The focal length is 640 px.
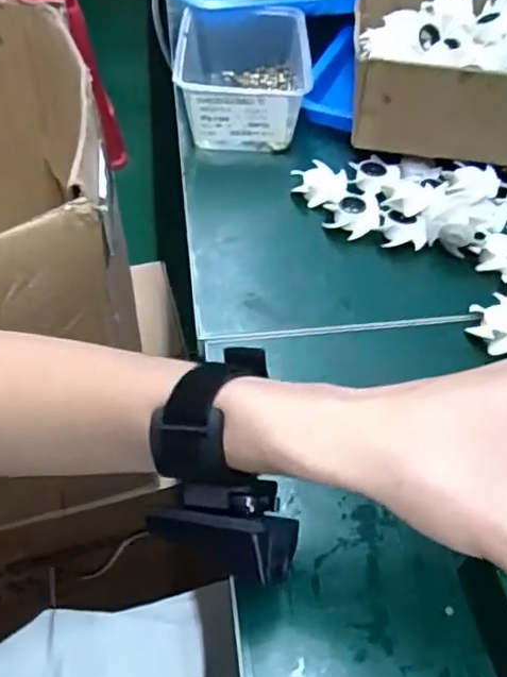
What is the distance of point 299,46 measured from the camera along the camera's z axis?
0.627 metres

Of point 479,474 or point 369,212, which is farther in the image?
point 369,212

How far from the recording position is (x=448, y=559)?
32.8 cm

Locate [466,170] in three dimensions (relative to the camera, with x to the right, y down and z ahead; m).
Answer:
(0.169, -0.133, 0.507)

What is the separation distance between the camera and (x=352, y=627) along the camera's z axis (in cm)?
30.8

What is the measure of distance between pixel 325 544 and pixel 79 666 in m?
0.229

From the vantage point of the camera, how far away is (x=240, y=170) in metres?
0.568

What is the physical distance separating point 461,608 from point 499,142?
348 mm

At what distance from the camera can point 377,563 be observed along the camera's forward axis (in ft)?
1.076

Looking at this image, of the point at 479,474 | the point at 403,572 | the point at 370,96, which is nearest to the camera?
the point at 479,474

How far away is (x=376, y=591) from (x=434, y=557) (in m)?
0.036

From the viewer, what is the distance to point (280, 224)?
0.512m

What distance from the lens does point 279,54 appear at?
0.650 meters

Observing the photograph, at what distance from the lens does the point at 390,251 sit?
1.586 ft

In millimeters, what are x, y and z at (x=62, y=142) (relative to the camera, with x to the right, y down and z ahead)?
(-234, -240, 807)

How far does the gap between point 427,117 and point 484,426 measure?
330mm

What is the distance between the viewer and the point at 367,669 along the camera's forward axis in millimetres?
295

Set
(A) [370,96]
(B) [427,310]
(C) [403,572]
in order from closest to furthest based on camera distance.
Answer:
(C) [403,572]
(B) [427,310]
(A) [370,96]

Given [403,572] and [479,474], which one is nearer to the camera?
[479,474]

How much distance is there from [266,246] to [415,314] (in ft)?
0.421

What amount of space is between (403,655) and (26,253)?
0.337m

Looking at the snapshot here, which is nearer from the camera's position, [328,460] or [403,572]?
[328,460]

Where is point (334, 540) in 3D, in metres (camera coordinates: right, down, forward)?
(0.043, 0.108, 0.338)
